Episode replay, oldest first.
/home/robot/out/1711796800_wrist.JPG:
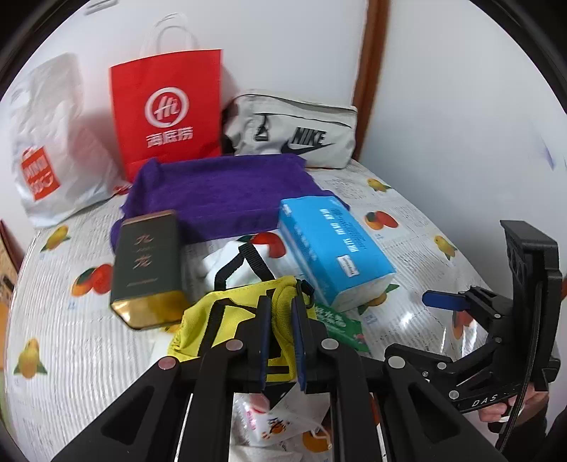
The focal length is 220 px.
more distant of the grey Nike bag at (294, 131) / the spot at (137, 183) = the grey Nike bag at (294, 131)
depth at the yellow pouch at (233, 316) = 5.0 inches
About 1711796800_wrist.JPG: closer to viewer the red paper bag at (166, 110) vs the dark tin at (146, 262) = the dark tin
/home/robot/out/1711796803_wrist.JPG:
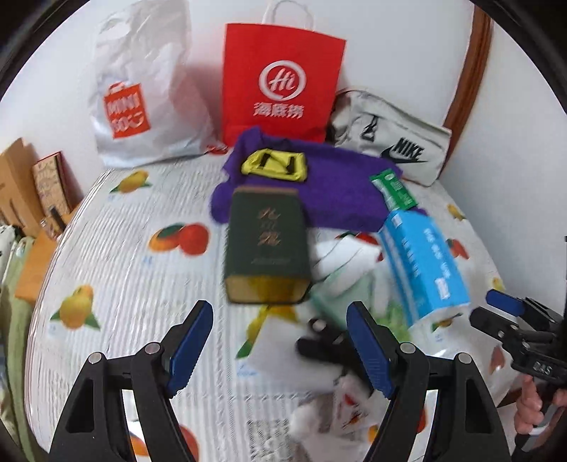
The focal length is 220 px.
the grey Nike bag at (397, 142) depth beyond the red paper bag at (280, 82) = 3.0 inches
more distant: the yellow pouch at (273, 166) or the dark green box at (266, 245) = the yellow pouch
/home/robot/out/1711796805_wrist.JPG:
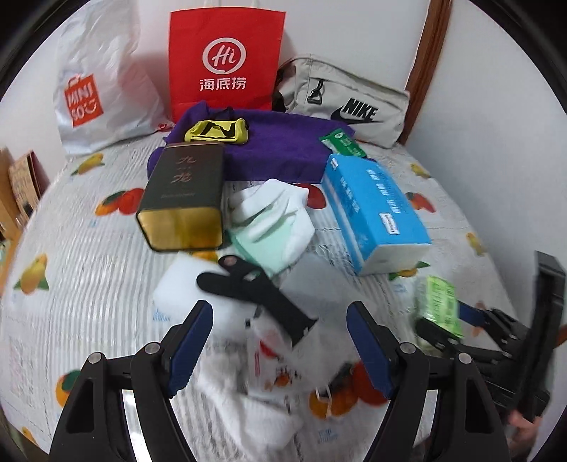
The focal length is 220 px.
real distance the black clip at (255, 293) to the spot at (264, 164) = 7.4 inches
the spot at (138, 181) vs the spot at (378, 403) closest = the spot at (378, 403)
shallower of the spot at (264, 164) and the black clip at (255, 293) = the black clip at (255, 293)
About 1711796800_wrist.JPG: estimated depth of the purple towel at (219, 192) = 15.2 inches
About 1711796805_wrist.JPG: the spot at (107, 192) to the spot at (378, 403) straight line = 16.7 inches
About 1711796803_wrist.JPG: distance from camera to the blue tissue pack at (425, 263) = 8.7 inches
